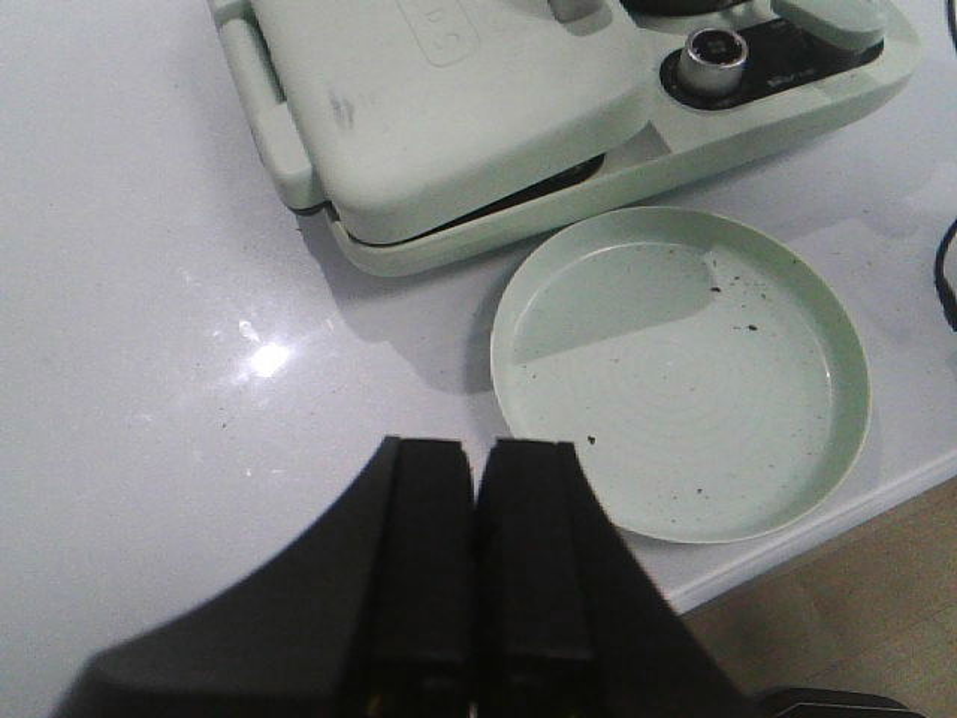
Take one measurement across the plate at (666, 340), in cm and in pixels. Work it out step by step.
True size ≈ 18.6 cm
Edge pixels: (541, 246), (827, 494)
Size in pixels = √((827 - 541)² + (494 - 246)²) = 379 px
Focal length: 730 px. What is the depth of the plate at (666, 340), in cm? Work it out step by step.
Distance = focal length · true size / size in pixels = 730 · 18.6 / 379 = 35.8 cm
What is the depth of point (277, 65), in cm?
37.4
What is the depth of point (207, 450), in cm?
37.2
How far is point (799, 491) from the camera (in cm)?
35.4
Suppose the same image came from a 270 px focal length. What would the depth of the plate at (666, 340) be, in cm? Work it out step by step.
Distance = focal length · true size / size in pixels = 270 · 18.6 / 379 = 13.3 cm
